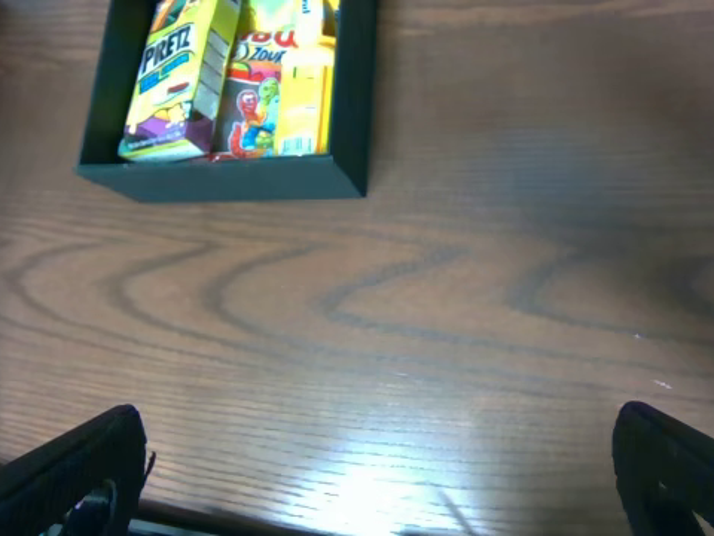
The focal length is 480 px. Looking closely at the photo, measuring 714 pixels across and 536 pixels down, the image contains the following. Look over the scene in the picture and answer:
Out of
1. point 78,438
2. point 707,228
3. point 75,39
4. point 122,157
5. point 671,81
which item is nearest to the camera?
point 78,438

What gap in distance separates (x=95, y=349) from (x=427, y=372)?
0.279 meters

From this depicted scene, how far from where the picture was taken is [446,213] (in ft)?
1.157

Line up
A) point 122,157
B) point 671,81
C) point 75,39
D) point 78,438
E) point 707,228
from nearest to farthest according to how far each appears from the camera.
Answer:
point 78,438
point 707,228
point 671,81
point 122,157
point 75,39

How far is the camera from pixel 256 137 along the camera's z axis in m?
0.379

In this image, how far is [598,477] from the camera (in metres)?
0.293

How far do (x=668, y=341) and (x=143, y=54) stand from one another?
0.454 metres

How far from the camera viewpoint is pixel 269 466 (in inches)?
13.80

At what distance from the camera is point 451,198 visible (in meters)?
0.354

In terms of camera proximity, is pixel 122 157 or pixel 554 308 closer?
pixel 554 308

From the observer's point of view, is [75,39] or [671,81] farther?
[75,39]

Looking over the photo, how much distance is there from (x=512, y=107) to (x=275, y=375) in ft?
0.875

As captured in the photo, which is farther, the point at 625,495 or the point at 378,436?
the point at 378,436

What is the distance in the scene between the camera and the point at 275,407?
358 mm

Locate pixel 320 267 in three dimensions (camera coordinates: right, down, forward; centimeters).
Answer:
(-2.8, -0.1, 37.1)

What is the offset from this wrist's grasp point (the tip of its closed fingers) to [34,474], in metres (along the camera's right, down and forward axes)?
(-0.050, -0.004, -0.023)

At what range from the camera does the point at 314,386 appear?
1.160ft

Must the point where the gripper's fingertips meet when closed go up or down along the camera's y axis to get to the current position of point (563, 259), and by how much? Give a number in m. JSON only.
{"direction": "up", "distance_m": 0.040}

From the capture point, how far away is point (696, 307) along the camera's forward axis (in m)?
0.297

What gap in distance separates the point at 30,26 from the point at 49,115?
0.387 feet

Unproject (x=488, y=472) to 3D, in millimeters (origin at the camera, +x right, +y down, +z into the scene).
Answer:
(86, 133, 311)

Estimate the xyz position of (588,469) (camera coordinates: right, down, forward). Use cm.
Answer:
(14.5, 12.6, 29.6)

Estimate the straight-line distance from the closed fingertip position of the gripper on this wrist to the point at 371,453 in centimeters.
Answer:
25.6

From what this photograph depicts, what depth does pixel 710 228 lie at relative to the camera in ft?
0.997

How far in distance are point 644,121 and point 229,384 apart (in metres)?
0.357

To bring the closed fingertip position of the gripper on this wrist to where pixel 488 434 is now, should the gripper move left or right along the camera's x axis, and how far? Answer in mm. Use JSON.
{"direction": "right", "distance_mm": 84}

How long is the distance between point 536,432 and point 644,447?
24.9 cm
